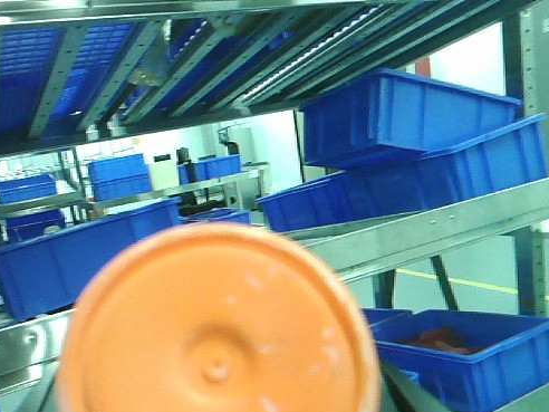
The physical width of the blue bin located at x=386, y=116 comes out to 20.5 centimetres.
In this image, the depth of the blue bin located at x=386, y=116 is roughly 129.1 centimetres.
